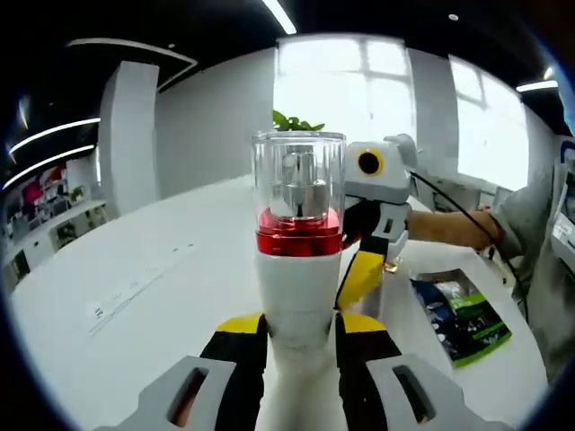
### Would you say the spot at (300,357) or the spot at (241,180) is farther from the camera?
The spot at (241,180).

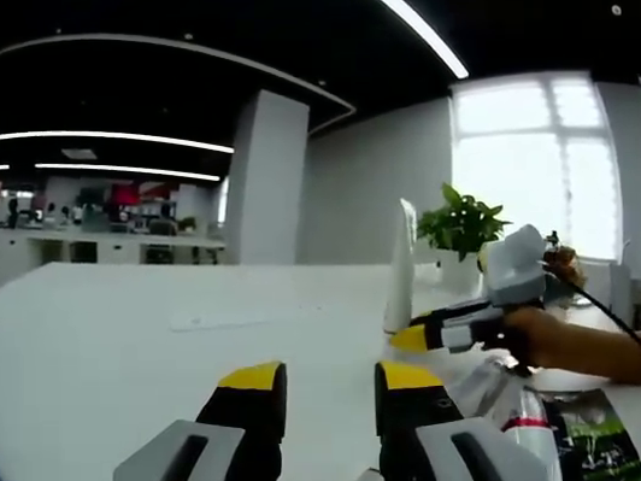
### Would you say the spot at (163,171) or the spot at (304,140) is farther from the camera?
The spot at (163,171).

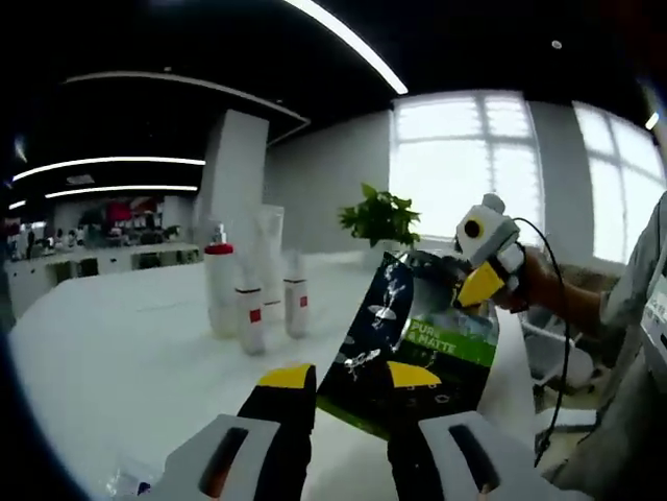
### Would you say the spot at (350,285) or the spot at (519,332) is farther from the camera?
The spot at (350,285).

